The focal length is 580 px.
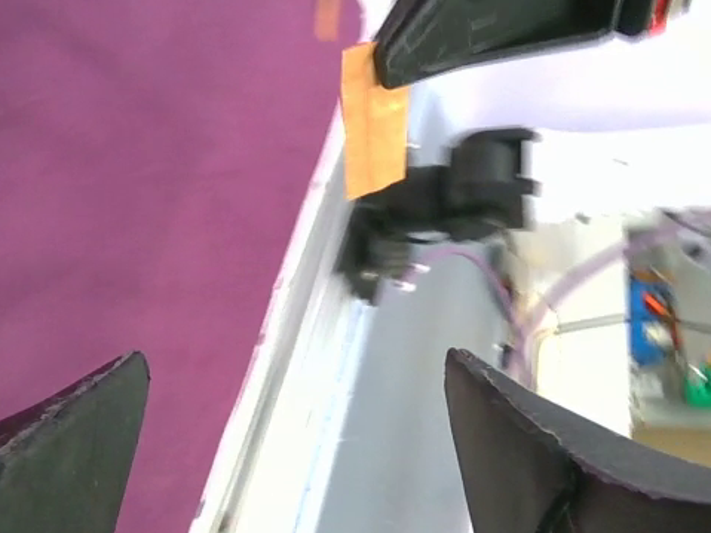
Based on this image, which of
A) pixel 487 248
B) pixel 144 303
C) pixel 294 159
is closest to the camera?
pixel 144 303

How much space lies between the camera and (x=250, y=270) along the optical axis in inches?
14.89

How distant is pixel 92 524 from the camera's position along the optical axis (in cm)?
10.8

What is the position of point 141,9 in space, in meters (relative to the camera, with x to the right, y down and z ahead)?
(-0.114, -0.137, 0.300)

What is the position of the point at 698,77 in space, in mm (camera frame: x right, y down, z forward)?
(395, -217, 677)

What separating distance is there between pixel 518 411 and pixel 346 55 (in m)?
0.12

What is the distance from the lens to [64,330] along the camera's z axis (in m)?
0.25

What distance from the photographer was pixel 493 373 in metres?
0.12

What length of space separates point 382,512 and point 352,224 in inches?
10.65

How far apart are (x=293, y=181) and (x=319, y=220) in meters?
0.05

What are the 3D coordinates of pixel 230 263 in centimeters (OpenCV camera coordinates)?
(-7.8, -0.2, 36.0)

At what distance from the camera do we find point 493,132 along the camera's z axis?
48.6 centimetres

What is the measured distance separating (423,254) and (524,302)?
0.54m

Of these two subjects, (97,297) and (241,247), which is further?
(241,247)

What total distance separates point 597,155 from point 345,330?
0.807ft

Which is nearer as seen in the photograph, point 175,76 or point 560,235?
point 175,76

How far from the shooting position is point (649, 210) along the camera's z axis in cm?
45.6

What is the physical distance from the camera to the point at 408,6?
17.1 centimetres

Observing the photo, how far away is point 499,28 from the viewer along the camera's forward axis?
18.2 cm

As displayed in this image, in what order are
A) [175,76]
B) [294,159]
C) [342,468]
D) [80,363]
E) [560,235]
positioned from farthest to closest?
1. [560,235]
2. [342,468]
3. [294,159]
4. [175,76]
5. [80,363]

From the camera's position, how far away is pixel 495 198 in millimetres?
473

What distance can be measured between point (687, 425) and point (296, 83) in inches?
95.79

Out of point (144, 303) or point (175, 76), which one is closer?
point (144, 303)
